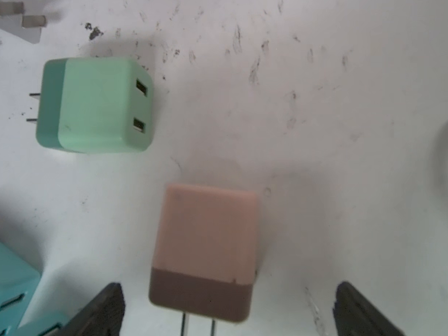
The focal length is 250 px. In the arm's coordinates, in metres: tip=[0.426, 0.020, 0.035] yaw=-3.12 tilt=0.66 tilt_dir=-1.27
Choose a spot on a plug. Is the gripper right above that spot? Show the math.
Plug: at (206, 249)
Spot straight below the gripper: (226, 294)
Gap right in the picture ≈ -0.008 m
Gap up in the picture ≈ 0.015 m
Picture right, in the arm's axes = (cos(yaw), sin(yaw)) = (cos(-3.12), sin(-3.12)) = (-1.000, -0.022)
Picture up, in the arm's axes = (-sin(yaw), cos(yaw)) = (0.022, -1.000)
Move = gap right · picture right + gap up · picture up = -0.008 · (-1.000, -0.022) + 0.015 · (0.022, -1.000) = (0.008, -0.015) m
Goal = tip + move = (0.426, 0.020) + (0.008, -0.015) = (0.434, 0.005) m
Distance to move = √(0.008² + (-0.015)²) = 0.017 m
Lined up (within 0.02 m)? 0.017 < 0.02, so yes
